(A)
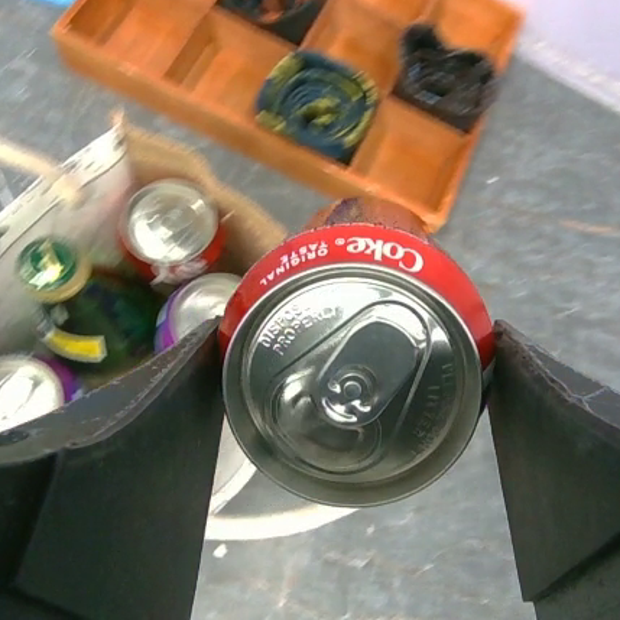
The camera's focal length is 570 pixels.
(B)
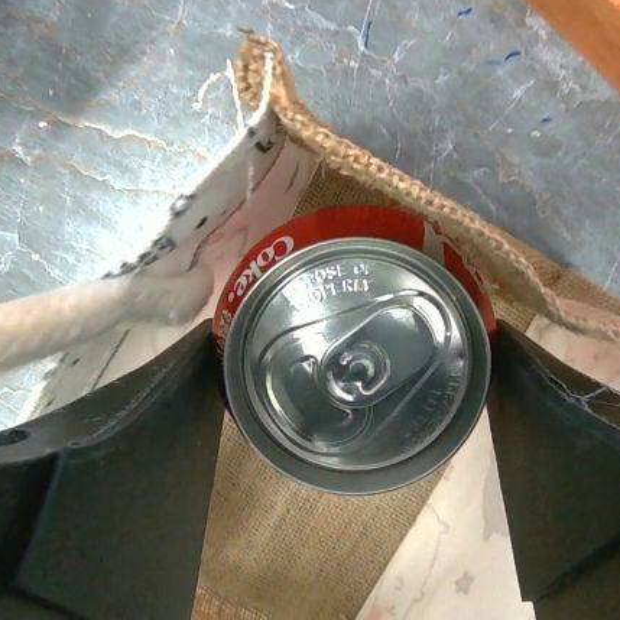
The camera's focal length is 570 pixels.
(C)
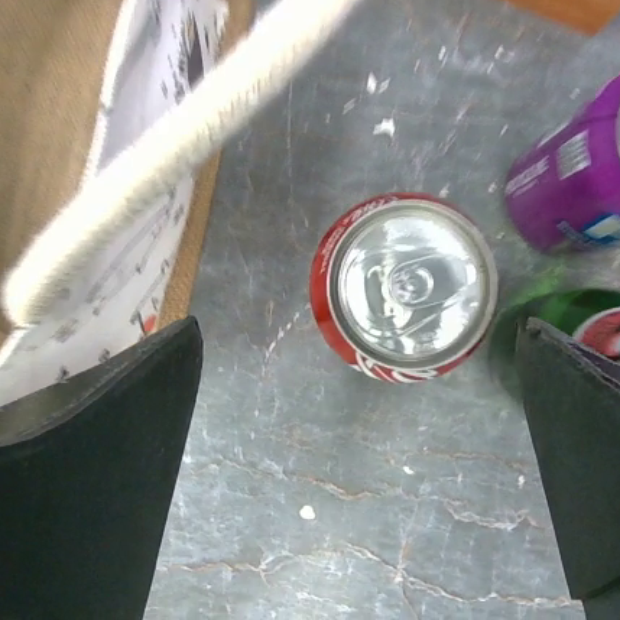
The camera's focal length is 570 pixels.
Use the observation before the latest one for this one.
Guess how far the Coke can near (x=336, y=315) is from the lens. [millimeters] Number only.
115
